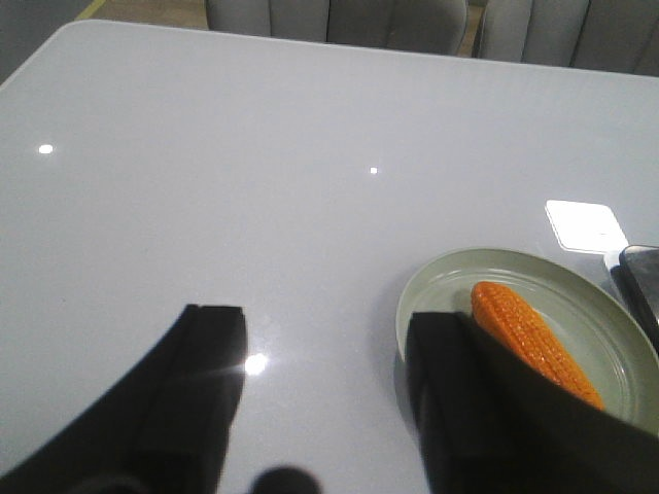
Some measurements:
As for the table at (257, 184) and the spot at pixel (498, 74), the farther away is the spot at pixel (498, 74).
Compared with the spot at pixel (422, 372), the spot at pixel (12, 416) is farther from the lens by 23.6 centimeters.
The z-distance from the camera to the spot at pixel (61, 114) is 58.8 centimeters.
